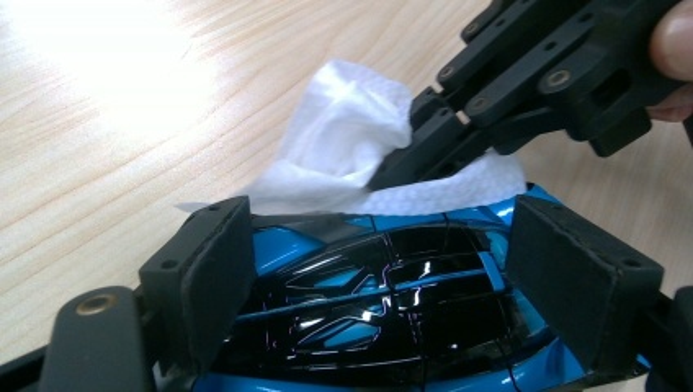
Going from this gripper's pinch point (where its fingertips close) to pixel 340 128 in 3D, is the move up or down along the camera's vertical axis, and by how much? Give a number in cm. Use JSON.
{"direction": "up", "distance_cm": 2.8}

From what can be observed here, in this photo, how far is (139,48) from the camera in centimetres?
18.8

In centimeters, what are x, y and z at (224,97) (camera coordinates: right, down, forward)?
(-6.0, -4.9, 17.3)

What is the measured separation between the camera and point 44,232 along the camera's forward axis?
128 mm

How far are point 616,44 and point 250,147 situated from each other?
0.13 m

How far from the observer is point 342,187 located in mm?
109

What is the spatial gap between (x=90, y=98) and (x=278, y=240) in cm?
13.6

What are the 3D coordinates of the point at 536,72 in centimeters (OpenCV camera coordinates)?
(5.1, -3.3, 9.5)

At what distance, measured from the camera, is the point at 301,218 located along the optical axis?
3.97 inches

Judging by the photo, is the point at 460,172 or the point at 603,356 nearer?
the point at 603,356

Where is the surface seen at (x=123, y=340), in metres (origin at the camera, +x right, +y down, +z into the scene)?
(-0.034, 0.022, 0.053)

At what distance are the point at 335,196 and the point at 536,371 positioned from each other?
0.07 m

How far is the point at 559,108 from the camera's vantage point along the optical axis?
0.09 metres

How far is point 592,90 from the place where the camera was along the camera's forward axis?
8.8cm

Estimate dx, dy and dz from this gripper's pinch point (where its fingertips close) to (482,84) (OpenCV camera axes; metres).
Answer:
(0.041, -0.049, 0.018)

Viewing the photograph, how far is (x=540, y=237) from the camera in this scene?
0.08m

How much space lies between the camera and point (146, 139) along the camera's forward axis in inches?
6.09

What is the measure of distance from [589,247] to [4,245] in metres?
0.17

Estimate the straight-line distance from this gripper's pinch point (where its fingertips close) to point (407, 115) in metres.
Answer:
0.04

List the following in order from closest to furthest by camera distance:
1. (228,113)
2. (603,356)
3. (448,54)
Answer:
(603,356)
(228,113)
(448,54)

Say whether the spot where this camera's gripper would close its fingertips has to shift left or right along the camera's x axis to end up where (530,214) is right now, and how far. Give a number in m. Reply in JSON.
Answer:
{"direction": "right", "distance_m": 0.032}

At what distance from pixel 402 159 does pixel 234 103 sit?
0.333 feet

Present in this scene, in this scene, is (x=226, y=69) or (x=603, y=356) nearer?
(x=603, y=356)

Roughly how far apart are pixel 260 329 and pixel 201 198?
7.2 cm

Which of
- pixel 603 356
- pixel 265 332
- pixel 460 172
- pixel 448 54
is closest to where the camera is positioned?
pixel 603 356

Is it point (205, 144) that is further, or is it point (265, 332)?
point (205, 144)

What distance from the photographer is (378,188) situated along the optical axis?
0.11m
